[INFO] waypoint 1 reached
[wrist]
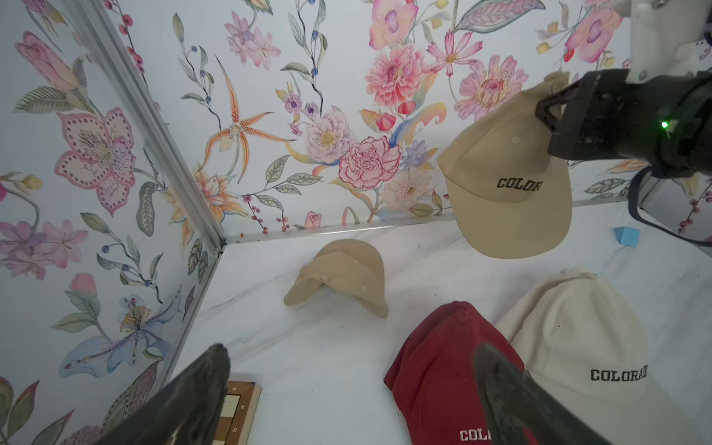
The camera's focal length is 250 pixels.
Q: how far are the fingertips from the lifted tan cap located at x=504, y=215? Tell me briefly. 32.2 cm from the fingertips.
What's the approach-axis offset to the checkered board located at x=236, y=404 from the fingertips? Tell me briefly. 15.3 cm.
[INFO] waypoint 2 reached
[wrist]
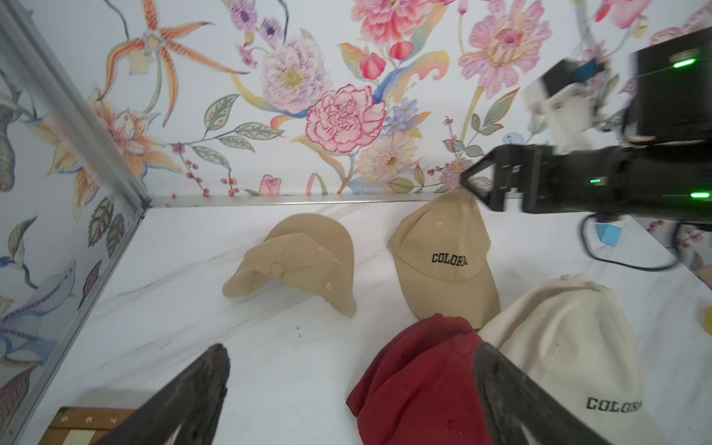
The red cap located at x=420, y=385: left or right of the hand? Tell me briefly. Right!
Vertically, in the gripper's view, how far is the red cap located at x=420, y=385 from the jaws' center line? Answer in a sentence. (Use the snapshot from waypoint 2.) Nudge it 16.3 cm down.
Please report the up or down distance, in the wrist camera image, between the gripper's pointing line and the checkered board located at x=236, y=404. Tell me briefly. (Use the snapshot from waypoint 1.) 31.6 cm down.
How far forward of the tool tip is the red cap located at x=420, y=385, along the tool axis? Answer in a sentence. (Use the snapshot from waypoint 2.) I'd say 8.8 cm.
